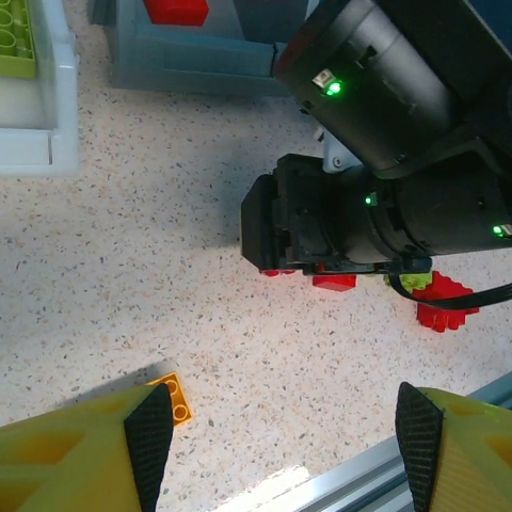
Is the end effector's horizontal position to the left of the lime green brick at (5, 52)? True or false? false
To avoid a collision with the white bin at (19, 133), should the gripper sidestep left or right? right
Avoiding the lime green brick at (5, 52): gripper up or down in frame? down
gripper goes 10 centimetres forward, fingertips short of the white bin at (19, 133)? True or false? true
Which vertical direction in the frame gets the white bin at (19, 133) over to the lime green brick at (5, 52)? up
